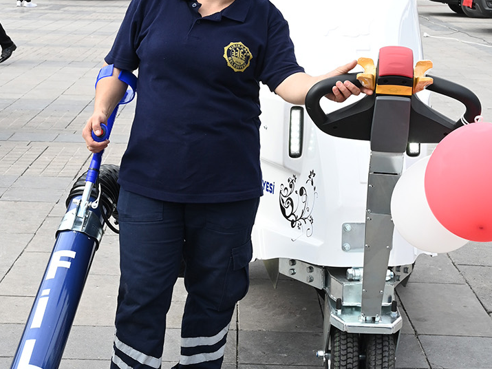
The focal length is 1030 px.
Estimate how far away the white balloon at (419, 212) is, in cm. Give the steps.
Opposite edges: (416, 160), (456, 249)
Real span: about 29.2 cm
Span in the image = sqrt((456 - 416)^2 + (249 - 160)^2) = 98 px
Depth = focal length * real span / span in the image = 1030 * 29.2 / 98 = 306.9 cm
